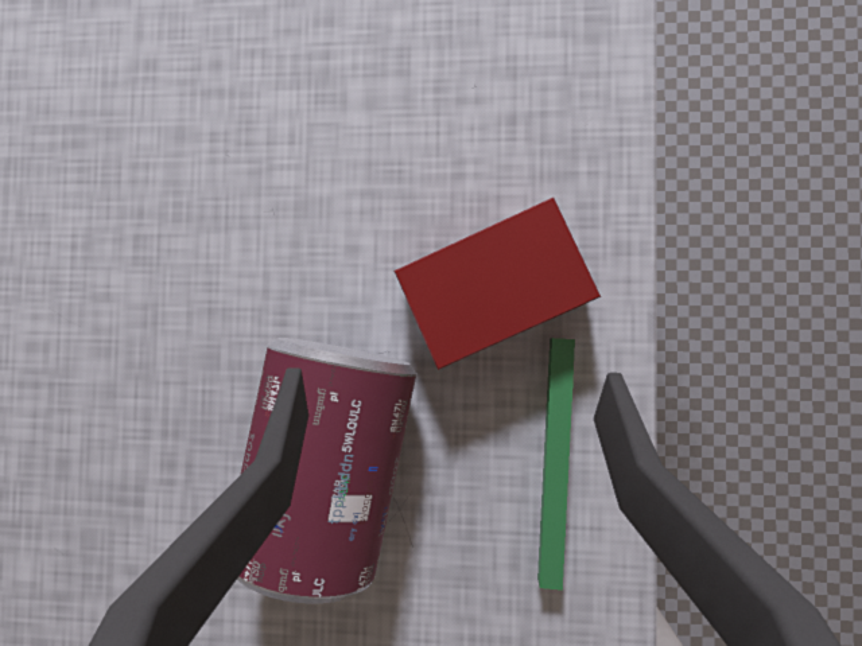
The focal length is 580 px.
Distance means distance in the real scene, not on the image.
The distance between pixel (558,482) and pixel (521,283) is 11 centimeters.
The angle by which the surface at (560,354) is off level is 0°.
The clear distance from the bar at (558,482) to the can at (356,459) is 7 centimeters.
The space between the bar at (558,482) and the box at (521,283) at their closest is 1 centimeter.
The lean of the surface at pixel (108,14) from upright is 90°.
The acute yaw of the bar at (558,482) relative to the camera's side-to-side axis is 87°.
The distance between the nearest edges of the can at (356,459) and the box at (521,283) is 1 centimeter.
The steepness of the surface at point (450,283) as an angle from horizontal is 0°.
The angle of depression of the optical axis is 84°.
